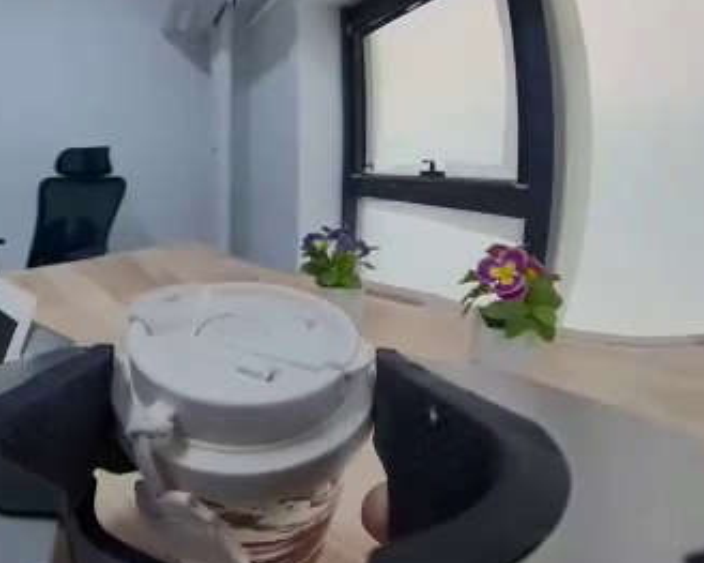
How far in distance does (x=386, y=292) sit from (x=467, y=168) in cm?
72.3

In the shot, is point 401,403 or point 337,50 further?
point 337,50

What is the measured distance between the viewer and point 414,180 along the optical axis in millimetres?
1310

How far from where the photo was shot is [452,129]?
1.16 metres

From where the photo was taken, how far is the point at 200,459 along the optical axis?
0.06 meters

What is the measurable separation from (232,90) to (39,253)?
148.9 cm

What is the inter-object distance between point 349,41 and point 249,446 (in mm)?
1721

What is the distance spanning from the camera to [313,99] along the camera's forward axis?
133.4cm

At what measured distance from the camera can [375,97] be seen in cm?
139.8

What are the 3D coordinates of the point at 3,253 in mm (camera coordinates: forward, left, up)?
(1362, 2274, 30)

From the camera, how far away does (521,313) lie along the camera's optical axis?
0.37 metres

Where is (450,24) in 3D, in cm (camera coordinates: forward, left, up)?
(99.0, -43.1, 88.8)

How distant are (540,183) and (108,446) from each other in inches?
41.66

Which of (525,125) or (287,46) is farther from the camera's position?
(287,46)

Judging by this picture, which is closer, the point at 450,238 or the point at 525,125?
the point at 525,125

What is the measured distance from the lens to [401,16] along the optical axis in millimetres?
1107

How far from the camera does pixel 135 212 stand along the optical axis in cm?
190.0

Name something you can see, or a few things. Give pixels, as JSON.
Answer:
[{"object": "white lid", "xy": [238, 345]}]
